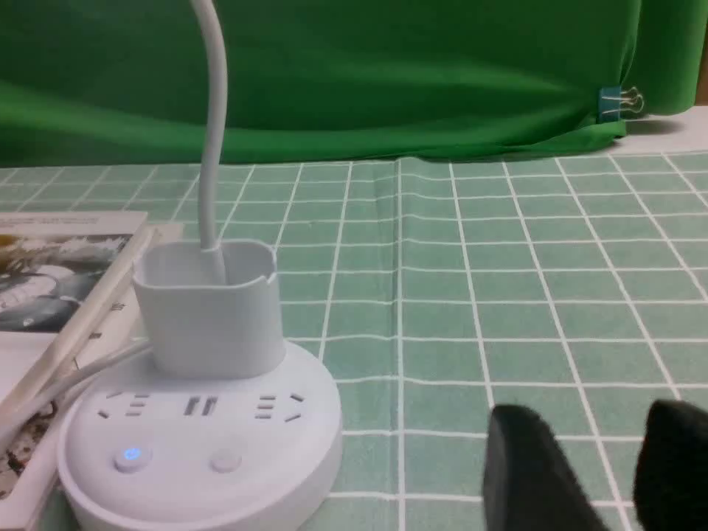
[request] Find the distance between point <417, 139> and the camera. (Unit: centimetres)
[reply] 67.5 centimeters
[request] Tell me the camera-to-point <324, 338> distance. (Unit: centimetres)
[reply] 41.8 centimeters
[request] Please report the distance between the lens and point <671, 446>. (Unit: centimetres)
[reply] 11.4 centimeters
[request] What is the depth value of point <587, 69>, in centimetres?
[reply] 65.0 centimeters
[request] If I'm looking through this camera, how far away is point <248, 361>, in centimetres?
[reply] 33.2 centimeters
